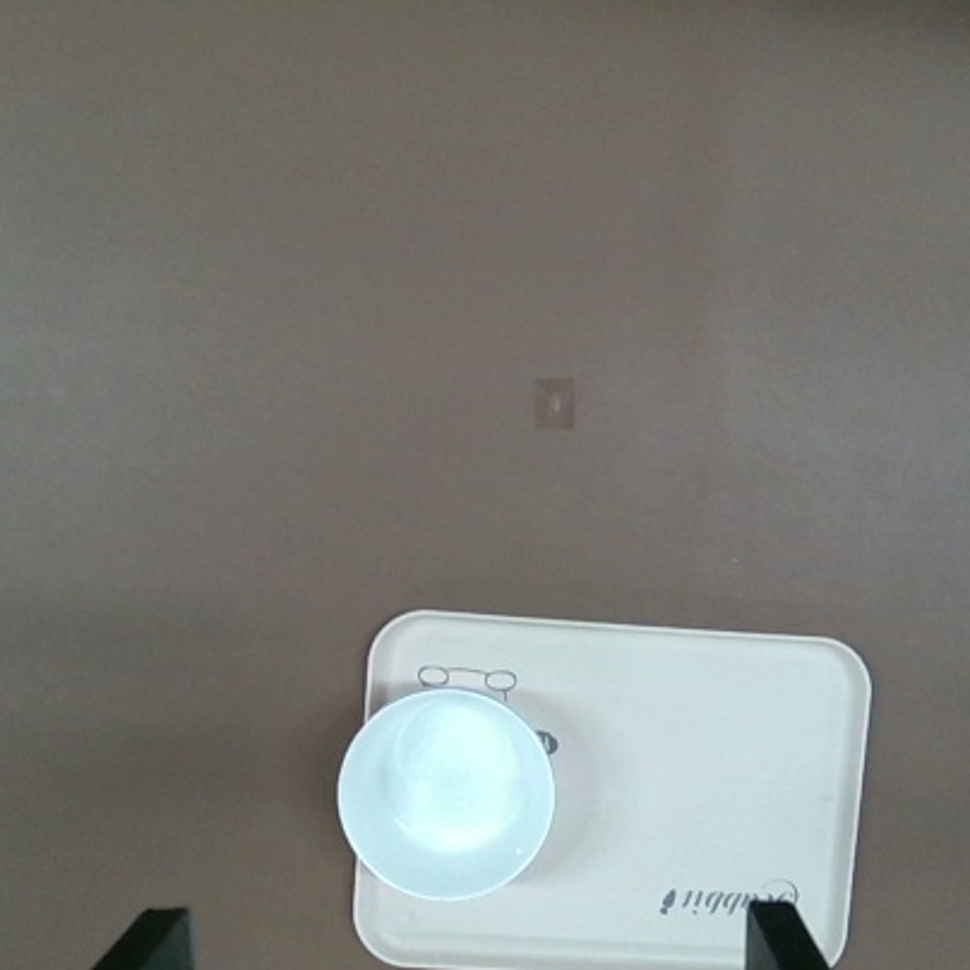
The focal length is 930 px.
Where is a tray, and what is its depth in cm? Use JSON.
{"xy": [719, 779], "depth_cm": 57.5}
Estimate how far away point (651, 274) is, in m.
0.56
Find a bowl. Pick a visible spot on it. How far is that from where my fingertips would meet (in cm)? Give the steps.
Where the fingertips would meet: pixel (475, 921), depth ≈ 16.4 cm
Bowl: pixel (447, 793), depth ≈ 55.3 cm
Ahead = object depth − fingertip depth = 55.3 − 16.4 = 38.9 cm
Right of the fingertips ≈ -4.1 cm
Down from the fingertips ≈ 7.1 cm
Straight-line distance = √(ahead² + right² + down²) = √(38.9² + (-4.1)² + 7.1²) = 39.8 cm
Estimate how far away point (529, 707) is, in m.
0.57
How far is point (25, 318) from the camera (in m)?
0.54
